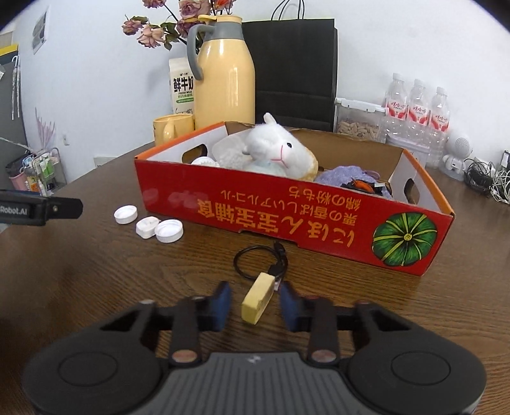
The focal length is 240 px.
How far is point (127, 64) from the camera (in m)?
0.707
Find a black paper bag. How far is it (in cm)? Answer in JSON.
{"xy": [295, 55], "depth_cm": 44.0}
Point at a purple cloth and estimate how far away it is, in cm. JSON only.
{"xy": [342, 175], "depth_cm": 28.9}
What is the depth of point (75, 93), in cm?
89.2
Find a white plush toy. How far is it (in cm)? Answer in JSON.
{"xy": [277, 153], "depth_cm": 22.3}
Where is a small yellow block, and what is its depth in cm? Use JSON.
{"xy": [255, 301], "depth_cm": 14.8}
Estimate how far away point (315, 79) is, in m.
0.453
